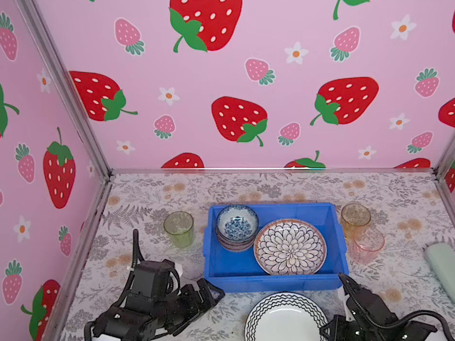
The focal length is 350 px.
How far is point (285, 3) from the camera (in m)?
0.859
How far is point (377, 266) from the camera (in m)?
1.006
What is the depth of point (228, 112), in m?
1.096
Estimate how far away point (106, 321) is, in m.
0.568
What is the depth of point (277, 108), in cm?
108.9
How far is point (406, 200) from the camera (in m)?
1.162
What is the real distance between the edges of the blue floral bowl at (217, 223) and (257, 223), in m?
0.114
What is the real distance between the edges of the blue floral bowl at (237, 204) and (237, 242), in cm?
10.7
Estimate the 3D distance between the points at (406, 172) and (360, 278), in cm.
48.4
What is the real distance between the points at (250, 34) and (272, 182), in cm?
47.6
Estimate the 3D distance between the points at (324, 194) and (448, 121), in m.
0.453
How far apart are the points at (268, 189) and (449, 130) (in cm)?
62.4
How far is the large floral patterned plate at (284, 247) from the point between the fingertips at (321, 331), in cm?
26.0
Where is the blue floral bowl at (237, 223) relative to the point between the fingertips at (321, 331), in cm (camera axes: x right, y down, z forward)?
-21.2, -25.5, 15.0
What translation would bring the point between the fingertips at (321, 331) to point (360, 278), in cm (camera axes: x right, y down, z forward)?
13.3, -10.2, 12.3
